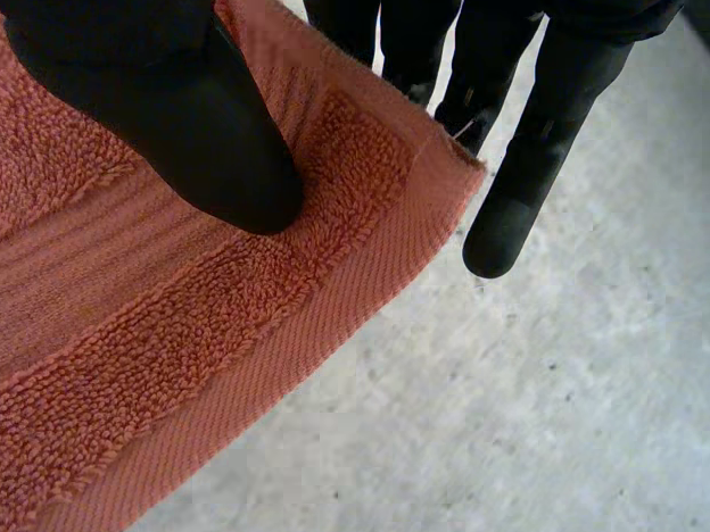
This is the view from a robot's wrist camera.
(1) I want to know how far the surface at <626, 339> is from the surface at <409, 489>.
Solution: approx. 458 mm
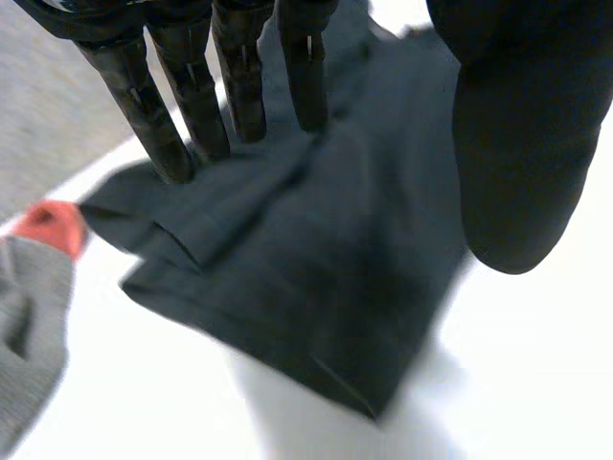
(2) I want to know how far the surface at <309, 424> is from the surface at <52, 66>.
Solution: approx. 692 mm
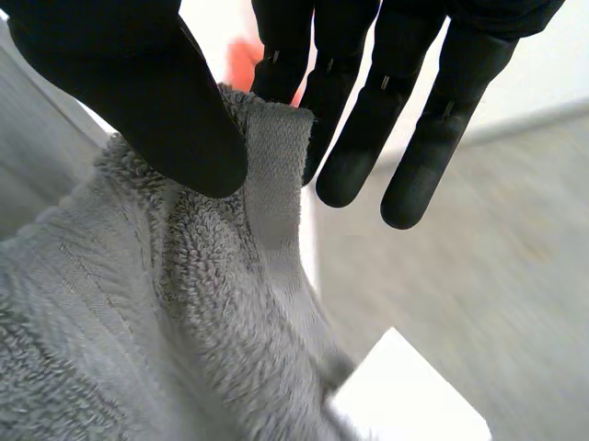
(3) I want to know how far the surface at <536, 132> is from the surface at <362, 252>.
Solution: approx. 453 mm
